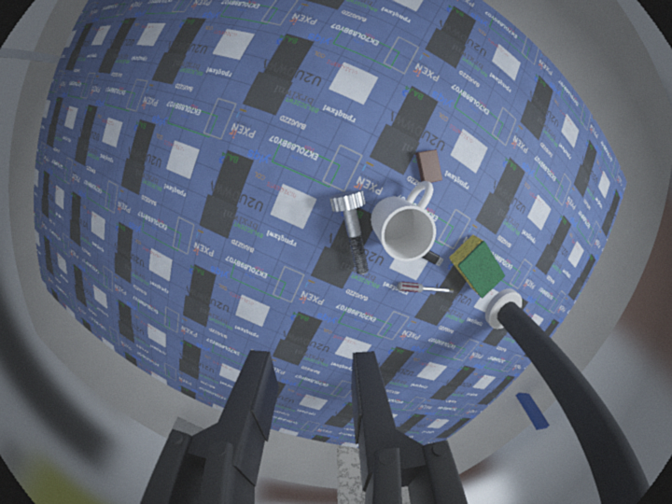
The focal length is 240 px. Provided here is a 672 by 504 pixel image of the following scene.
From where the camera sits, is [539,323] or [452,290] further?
[539,323]

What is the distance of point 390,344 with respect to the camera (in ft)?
1.478

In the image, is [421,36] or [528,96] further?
[528,96]

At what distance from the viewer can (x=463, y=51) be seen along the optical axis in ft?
0.865

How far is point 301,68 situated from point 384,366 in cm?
56.4

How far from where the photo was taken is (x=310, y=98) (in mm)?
301

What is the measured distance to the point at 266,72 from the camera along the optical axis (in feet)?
0.928

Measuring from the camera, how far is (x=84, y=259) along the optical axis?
382 millimetres

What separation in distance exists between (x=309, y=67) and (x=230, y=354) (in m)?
0.553

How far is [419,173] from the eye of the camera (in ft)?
1.108

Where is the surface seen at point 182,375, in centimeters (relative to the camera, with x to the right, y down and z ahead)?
(-40.5, 32.7, 49.8)

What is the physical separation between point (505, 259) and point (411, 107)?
0.324 metres

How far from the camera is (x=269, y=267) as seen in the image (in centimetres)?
39.0

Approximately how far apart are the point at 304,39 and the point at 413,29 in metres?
0.170

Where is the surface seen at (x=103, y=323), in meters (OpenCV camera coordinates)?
(-0.667, 0.205, 0.451)

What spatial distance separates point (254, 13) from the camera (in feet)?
0.788

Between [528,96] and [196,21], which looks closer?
[196,21]
